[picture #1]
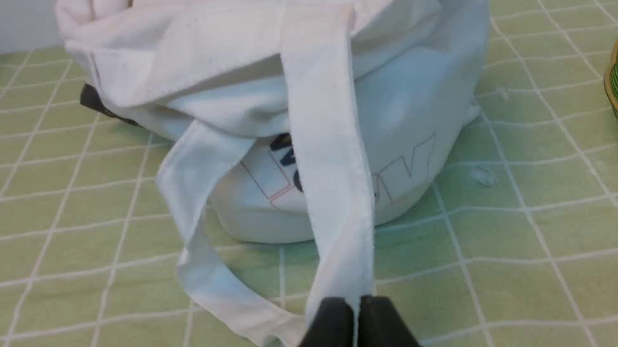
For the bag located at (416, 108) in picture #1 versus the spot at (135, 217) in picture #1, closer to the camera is the bag located at (416, 108) in picture #1.
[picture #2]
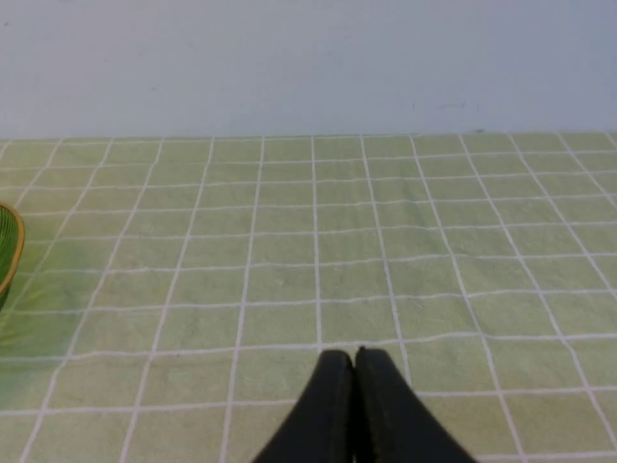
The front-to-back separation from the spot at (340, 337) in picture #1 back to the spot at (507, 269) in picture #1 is 7.8 inches.
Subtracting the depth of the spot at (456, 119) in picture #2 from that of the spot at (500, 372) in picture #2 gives -10.1 inches.
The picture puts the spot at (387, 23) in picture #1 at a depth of 8.2 inches.
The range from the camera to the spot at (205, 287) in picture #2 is 16.8 inches.
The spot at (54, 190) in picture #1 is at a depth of 15.6 inches.
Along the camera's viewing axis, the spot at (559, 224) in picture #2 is 18.9 inches out.
